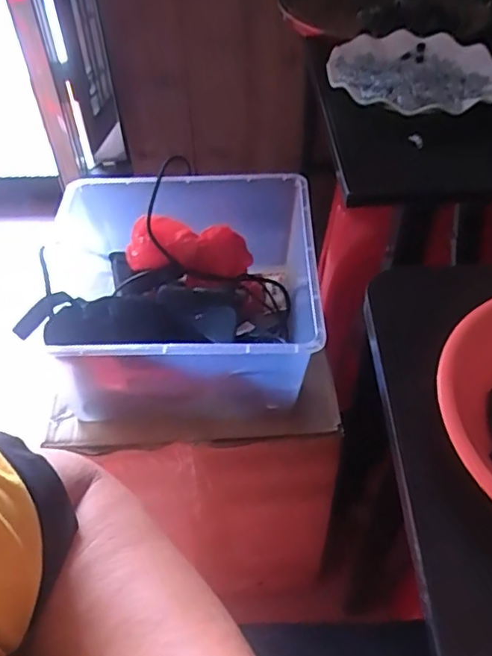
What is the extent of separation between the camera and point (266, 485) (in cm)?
70.2

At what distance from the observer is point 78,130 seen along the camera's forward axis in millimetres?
1748

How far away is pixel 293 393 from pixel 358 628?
0.781 ft

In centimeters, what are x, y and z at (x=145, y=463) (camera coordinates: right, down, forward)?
(-11.6, 15.5, 66.0)

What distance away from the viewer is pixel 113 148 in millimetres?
1882

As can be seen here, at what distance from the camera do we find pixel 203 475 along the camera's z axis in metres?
0.680

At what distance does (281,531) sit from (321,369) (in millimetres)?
260

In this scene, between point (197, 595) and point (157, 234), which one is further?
point (157, 234)

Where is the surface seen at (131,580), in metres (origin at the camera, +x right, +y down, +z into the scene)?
(-0.050, 0.110, 0.249)

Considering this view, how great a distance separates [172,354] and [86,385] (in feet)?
0.439

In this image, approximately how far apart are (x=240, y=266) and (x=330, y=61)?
0.264m

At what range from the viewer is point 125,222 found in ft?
2.618

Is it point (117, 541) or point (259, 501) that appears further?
point (259, 501)

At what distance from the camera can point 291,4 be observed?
2.738 ft

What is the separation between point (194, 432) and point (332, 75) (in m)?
0.406

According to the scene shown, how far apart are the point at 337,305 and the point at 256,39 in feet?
2.392

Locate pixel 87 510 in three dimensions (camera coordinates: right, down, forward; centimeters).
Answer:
(-7.6, 8.8, 27.7)

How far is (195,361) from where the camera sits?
0.546 m

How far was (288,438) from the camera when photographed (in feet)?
2.093

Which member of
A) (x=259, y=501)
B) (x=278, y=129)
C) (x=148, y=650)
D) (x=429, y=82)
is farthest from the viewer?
(x=278, y=129)

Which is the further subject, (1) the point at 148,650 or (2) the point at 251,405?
(2) the point at 251,405

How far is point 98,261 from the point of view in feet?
2.693

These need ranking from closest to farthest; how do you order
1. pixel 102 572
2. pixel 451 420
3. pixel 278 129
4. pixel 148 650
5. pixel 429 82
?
pixel 148 650, pixel 102 572, pixel 451 420, pixel 429 82, pixel 278 129
